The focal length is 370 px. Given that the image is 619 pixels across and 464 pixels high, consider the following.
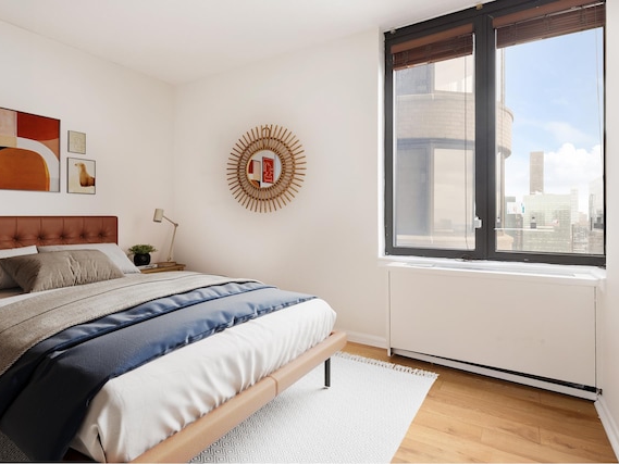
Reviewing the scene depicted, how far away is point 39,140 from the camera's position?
9.63 feet

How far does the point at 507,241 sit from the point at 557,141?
2.27ft

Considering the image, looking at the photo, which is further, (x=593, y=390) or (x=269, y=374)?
(x=593, y=390)

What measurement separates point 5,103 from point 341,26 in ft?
8.34

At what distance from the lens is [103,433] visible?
106 cm

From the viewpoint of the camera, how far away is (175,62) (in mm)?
3433

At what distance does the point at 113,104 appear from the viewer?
3.46 meters

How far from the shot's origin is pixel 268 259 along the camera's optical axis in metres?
3.42

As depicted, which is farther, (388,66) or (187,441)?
(388,66)

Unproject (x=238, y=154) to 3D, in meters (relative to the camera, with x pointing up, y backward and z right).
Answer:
(0.73, -3.53, -0.67)

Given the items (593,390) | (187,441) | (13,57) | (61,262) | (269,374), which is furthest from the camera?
(13,57)

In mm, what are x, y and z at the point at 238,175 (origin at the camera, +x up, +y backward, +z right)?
(534, -3515, -666)

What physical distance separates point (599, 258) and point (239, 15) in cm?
283

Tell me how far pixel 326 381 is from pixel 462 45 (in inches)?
96.1

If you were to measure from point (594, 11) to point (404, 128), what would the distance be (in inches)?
50.5

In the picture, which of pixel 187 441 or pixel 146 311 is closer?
pixel 187 441

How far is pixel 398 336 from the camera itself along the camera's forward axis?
2541 mm

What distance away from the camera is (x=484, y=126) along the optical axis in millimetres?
2510

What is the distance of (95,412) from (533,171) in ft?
8.56

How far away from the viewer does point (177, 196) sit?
13.1 feet

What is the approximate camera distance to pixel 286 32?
2878 millimetres

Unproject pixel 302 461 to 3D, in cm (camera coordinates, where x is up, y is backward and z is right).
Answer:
(-94, -152, -3)

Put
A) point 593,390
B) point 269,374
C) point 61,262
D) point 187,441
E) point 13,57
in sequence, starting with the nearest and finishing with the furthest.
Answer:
point 187,441
point 269,374
point 593,390
point 61,262
point 13,57
